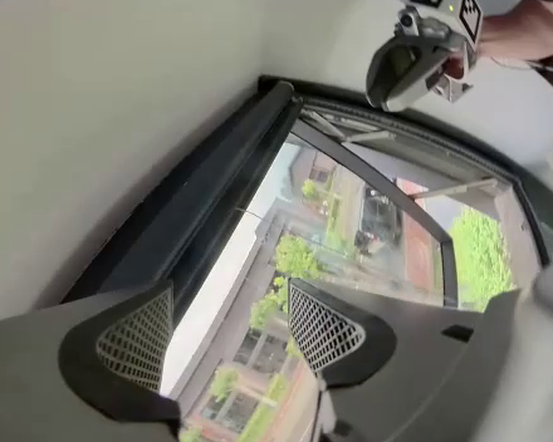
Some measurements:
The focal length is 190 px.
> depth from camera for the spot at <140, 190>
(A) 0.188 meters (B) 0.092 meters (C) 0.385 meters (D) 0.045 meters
A
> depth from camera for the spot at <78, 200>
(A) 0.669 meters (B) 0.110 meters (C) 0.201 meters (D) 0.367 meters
B
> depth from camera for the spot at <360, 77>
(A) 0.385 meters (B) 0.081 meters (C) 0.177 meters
A
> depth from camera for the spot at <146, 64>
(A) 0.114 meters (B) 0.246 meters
A
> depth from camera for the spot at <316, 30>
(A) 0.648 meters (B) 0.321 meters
B
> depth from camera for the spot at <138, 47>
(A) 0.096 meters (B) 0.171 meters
A
